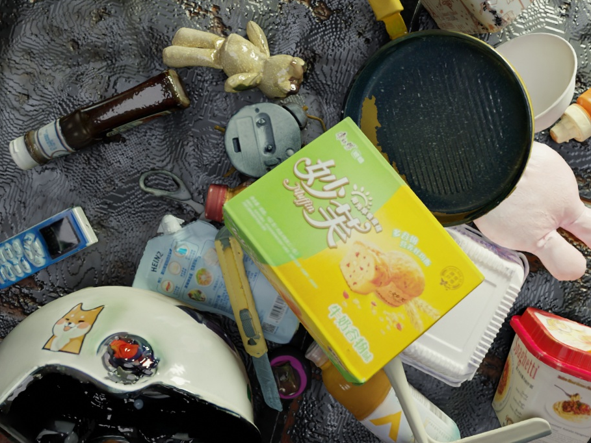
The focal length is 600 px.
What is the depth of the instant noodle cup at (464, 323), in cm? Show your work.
Edge pixels: (491, 242), (426, 374)
Actual size ≈ 16.2 cm
Size in pixels = √((491 - 426)² + (374 - 242)²) = 147 px
Distance from the camera = focal length · actual size / size in pixels = 600 · 16.2 / 147 = 66.1 cm
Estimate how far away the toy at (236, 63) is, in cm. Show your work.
Edge pixels: (177, 30), (300, 85)
Actual size ≈ 14.7 cm
Size in pixels = √((300 - 177)² + (85 - 30)²) = 135 px
Distance from the camera = focal length · actual size / size in pixels = 600 · 14.7 / 135 = 65.3 cm
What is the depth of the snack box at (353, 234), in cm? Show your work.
Edge pixels: (284, 161), (423, 334)
Actual size ≈ 21.6 cm
Size in pixels = √((423 - 284)² + (334 - 161)²) = 222 px
Distance from the camera = focal length · actual size / size in pixels = 600 · 21.6 / 222 = 58.4 cm
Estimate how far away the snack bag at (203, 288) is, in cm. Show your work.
Edge pixels: (140, 259), (299, 322)
Actual size ≈ 19.0 cm
Size in pixels = √((299 - 140)² + (322 - 259)²) = 171 px
Distance from the camera = focal length · actual size / size in pixels = 600 · 19.0 / 171 = 66.7 cm
